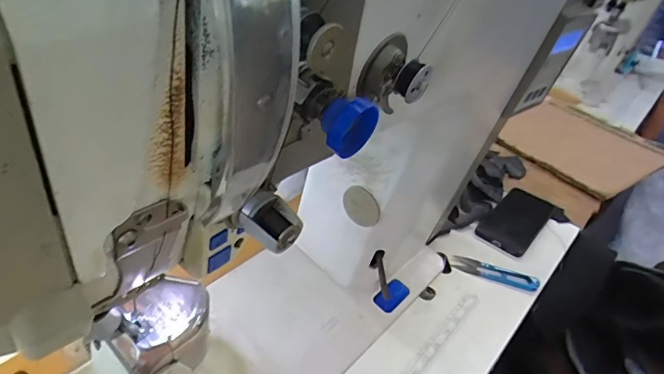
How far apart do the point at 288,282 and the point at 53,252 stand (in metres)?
0.404

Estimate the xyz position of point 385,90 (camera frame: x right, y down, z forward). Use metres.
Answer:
(0.027, -0.048, 0.216)

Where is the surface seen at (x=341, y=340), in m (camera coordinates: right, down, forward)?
(0.011, 0.177, 0.507)

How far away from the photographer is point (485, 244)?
692mm

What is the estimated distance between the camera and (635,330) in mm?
615

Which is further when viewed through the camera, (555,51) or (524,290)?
(524,290)

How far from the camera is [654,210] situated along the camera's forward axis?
1.161 metres

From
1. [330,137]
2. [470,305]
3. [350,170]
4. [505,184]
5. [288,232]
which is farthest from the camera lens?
[505,184]

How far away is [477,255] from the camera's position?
2.172ft

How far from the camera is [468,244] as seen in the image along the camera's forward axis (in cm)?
68.2

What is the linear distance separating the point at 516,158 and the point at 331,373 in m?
0.715

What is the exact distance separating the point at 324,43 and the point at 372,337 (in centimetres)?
44.4

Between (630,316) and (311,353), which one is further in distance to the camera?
(630,316)

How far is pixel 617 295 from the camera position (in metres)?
0.662

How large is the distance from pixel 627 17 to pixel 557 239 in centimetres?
157.1

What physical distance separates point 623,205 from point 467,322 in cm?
86.2

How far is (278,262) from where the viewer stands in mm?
540

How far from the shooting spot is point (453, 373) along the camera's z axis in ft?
1.665

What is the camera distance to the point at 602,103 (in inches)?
61.63

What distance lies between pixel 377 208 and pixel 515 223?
404 mm

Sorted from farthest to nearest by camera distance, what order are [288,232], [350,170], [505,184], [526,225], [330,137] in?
[505,184]
[526,225]
[350,170]
[288,232]
[330,137]

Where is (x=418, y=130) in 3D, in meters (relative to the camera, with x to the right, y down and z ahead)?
(0.074, -0.048, 0.376)

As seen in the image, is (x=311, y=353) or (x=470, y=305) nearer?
(x=311, y=353)
